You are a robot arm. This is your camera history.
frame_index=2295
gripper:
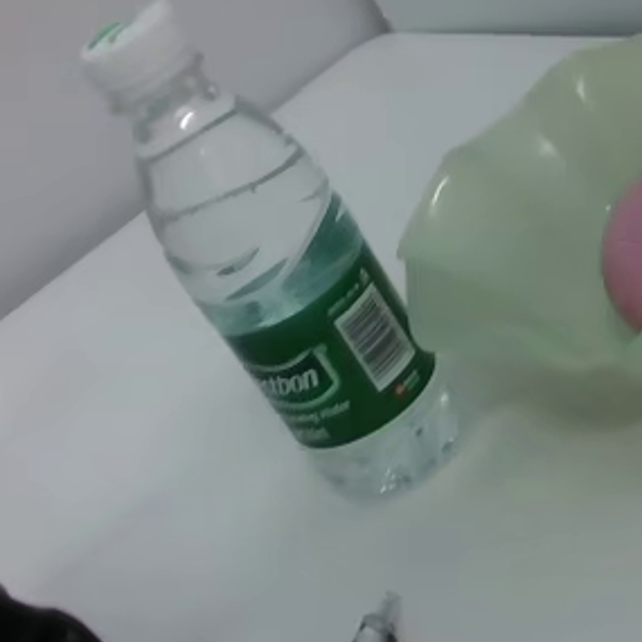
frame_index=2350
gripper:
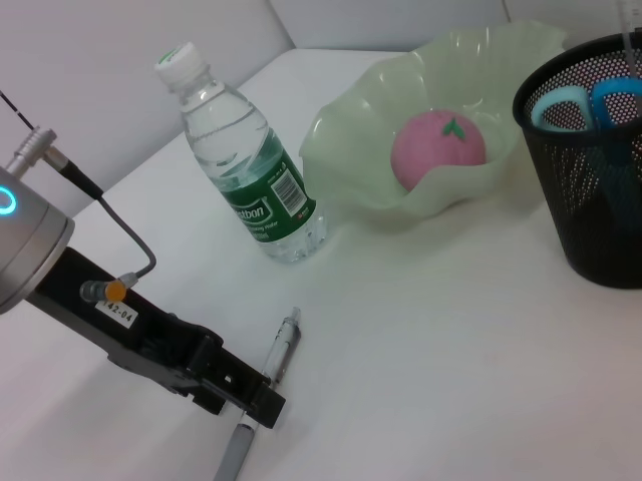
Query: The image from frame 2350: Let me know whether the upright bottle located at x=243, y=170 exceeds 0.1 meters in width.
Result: no
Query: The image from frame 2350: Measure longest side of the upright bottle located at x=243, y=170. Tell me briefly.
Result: Lengthwise, the upright bottle located at x=243, y=170 comes in at around 0.180 meters.
